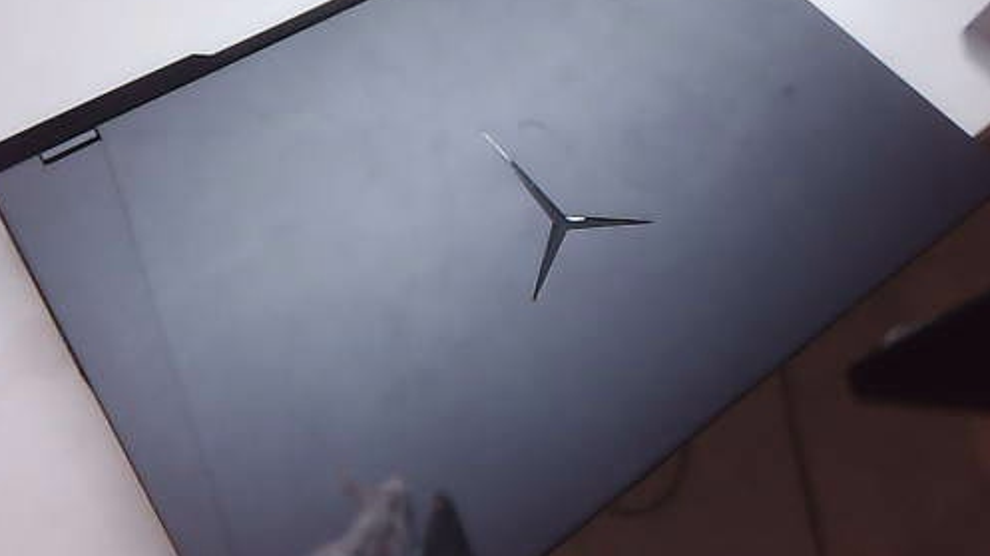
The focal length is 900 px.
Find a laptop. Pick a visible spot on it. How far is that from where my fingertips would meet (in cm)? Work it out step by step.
Where the fingertips would meet: at (414, 526), depth ≈ 9.5 cm
Laptop: at (471, 232), depth ≈ 37.1 cm
Forward = object depth - fingertip depth = 37.1 - 9.5 = 27.6 cm
Right of the fingertips ≈ -0.4 cm
Down from the fingertips ≈ -1.0 cm
Straight-line distance = sqrt(forward^2 + right^2 + down^2) = sqrt(27.6^2 + (-0.4)^2 + (-1.0)^2) = 27.6 cm
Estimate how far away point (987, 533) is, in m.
1.090
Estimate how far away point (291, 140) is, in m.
0.391
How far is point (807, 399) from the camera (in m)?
1.167
